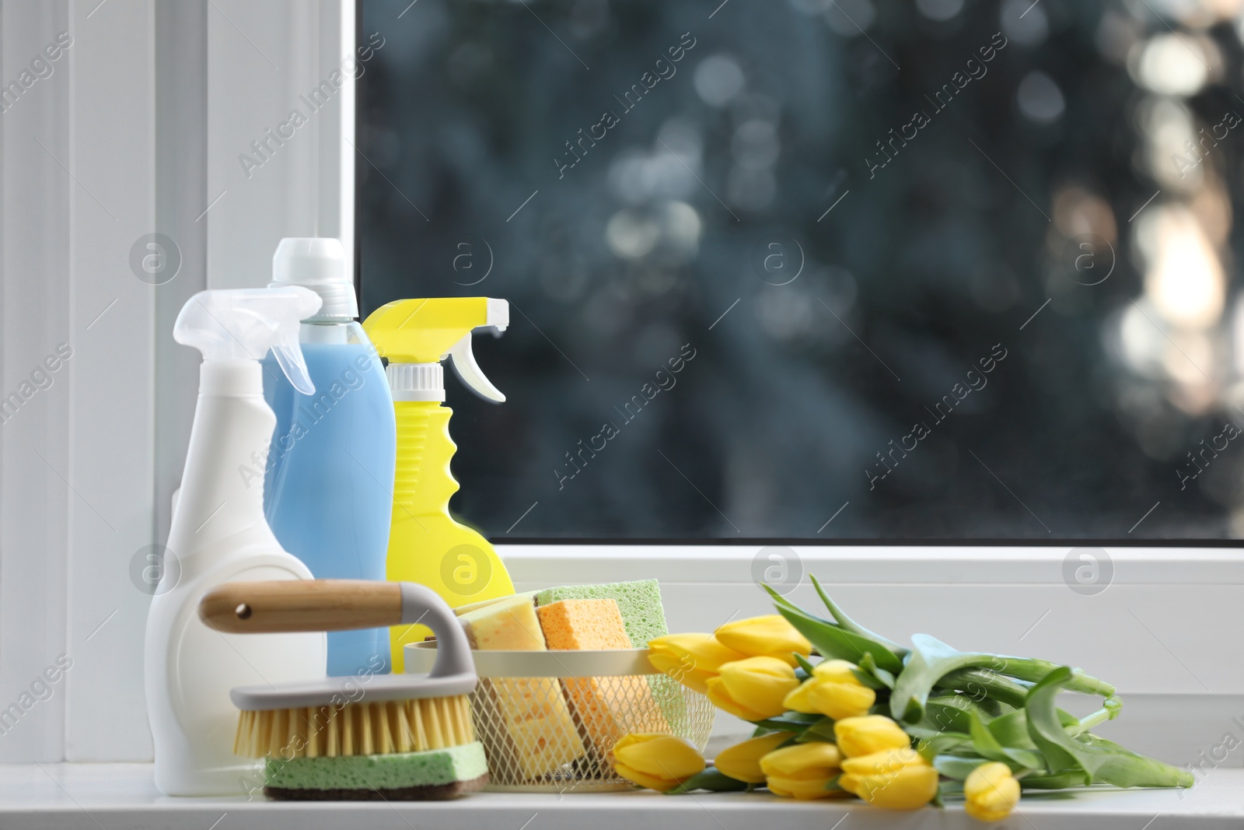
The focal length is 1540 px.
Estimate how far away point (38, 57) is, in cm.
95.3
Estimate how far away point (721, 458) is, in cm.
105.0
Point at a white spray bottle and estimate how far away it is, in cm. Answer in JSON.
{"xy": [224, 541], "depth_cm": 77.8}
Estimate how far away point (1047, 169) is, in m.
1.053
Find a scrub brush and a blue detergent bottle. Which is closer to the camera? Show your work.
Scrub brush: pixel (354, 707), depth ~ 72.5 cm
Blue detergent bottle: pixel (331, 447), depth ~ 82.7 cm
Depths: 72.5 < 82.7
Closer: scrub brush
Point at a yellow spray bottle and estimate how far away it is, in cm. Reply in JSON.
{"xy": [431, 450], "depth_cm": 89.4}
